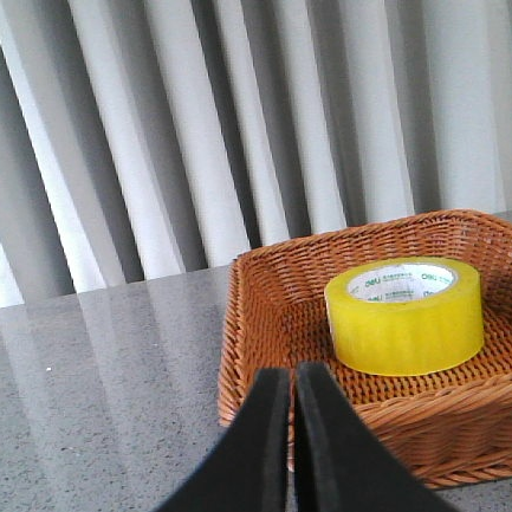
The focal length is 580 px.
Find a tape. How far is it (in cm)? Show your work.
Location: (403, 316)
Edge pixels: (329, 324), (482, 310)
Span in pixels = √((482 - 329)² + (324 - 310)²) = 154 px
Physical span ≈ 10.8 cm
Depth = focal length · physical span / span in pixels = 580 · 10.8 / 154 = 40.7 cm
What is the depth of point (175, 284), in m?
0.734
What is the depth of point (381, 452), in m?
0.079
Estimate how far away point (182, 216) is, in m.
0.788
